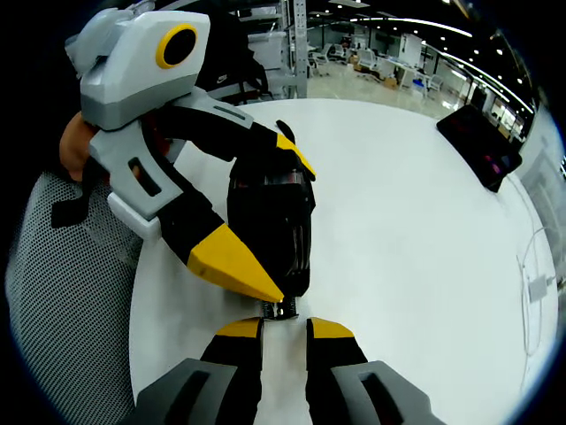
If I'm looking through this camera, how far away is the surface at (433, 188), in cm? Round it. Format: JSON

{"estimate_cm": 20}

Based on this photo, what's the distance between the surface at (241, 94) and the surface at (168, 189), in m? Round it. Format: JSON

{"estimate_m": 0.94}

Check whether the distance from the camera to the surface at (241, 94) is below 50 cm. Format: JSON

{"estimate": false}

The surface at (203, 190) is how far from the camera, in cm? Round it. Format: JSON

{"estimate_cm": 22}

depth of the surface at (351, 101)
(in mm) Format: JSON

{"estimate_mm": 353}

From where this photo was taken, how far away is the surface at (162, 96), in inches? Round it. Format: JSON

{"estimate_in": 3}

